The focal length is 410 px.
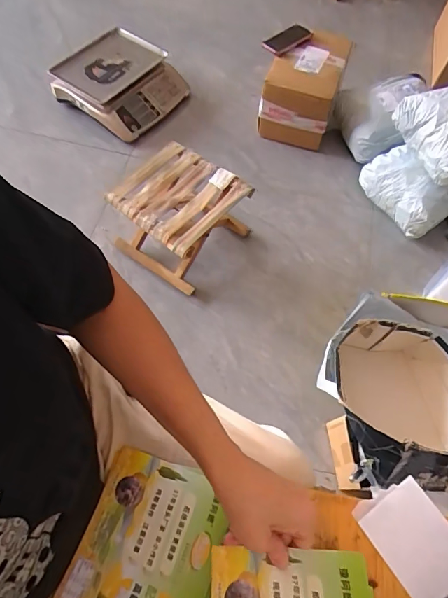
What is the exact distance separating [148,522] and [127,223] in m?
0.871

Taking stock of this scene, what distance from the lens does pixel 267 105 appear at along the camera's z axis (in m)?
1.273

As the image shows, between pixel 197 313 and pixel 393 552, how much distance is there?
0.731 meters

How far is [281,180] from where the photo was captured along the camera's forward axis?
1260 mm

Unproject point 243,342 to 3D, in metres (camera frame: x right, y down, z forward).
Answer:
(0.049, 0.111, 1.029)

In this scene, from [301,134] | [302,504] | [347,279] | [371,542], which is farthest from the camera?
[301,134]

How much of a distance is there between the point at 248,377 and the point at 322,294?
1.028 feet

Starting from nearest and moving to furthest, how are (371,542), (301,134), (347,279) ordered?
(371,542) → (347,279) → (301,134)

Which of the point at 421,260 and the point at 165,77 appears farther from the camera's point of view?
the point at 165,77

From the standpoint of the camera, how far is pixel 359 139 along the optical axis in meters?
1.204

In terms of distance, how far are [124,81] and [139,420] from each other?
117.8cm

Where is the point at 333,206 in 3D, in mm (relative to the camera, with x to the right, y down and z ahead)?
(337, -283, 1249)

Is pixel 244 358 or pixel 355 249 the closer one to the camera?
pixel 244 358

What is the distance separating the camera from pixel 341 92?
127.7 cm

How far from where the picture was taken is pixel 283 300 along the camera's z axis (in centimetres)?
109.4

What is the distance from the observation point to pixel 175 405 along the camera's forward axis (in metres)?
0.359

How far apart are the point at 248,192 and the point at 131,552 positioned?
0.800 meters

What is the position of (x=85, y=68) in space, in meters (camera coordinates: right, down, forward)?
(-0.444, -0.735, 1.297)

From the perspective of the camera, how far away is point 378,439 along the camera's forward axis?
0.662 m

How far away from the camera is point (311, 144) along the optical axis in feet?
4.284

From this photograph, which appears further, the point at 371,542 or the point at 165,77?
the point at 165,77

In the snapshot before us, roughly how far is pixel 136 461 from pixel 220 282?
696 mm

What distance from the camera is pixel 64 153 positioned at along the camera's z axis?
1299mm
